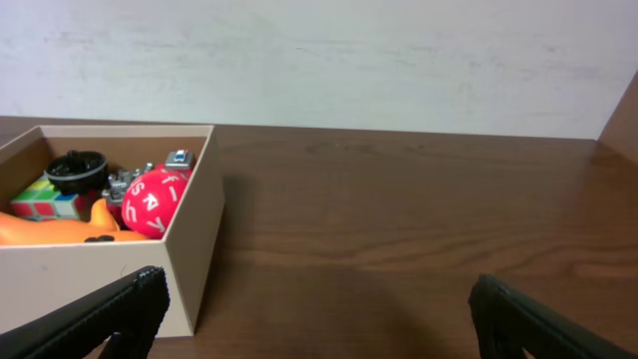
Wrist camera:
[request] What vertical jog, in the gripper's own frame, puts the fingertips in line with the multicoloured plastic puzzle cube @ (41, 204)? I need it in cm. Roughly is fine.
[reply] Down by 8 cm
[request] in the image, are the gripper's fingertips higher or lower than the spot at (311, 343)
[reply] Higher
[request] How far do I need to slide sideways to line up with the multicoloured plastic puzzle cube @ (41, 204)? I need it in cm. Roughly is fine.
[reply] Left by 26 cm
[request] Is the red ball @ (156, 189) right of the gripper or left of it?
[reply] Left
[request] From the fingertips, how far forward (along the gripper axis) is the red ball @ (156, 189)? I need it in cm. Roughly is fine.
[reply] 17 cm
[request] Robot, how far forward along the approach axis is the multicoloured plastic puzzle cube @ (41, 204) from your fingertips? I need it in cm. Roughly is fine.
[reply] 19 cm
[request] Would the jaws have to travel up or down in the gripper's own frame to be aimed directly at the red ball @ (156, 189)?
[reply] Down
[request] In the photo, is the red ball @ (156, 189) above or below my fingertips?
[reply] Above
